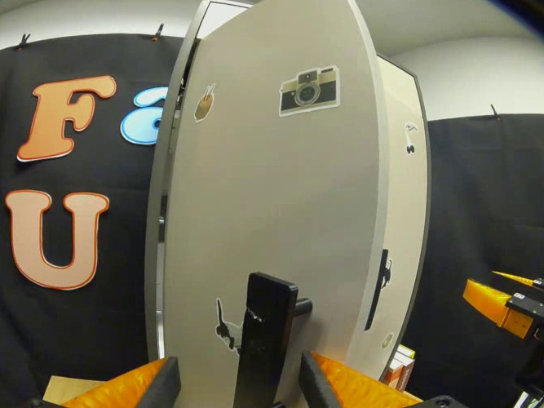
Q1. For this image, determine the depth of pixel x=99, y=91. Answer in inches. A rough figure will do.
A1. 23 inches.

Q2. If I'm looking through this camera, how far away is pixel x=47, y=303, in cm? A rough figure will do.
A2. Estimated at 49 centimetres.

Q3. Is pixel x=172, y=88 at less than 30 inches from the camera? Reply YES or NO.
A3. YES

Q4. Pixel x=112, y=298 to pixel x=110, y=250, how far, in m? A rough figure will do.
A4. Approximately 0.17 metres.

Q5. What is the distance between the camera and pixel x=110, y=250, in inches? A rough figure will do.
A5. 24 inches or so.

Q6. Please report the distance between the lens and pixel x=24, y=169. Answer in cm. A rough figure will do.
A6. Estimated at 46 centimetres.

